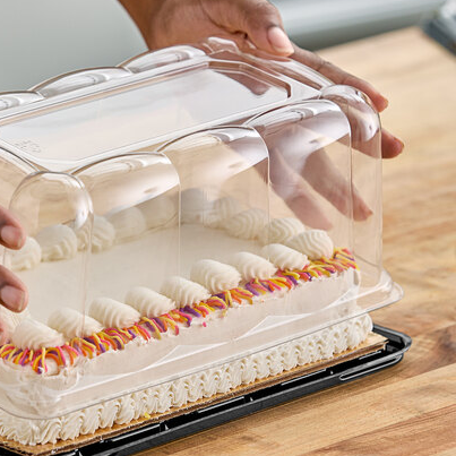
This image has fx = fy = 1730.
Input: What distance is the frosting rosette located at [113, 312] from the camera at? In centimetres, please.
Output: 93.7 centimetres.
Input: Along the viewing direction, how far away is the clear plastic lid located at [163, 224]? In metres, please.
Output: 0.972 metres.
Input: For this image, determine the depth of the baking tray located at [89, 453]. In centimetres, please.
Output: 91.1 centimetres.
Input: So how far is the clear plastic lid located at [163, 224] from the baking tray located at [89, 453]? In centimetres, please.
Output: 14.0 centimetres.
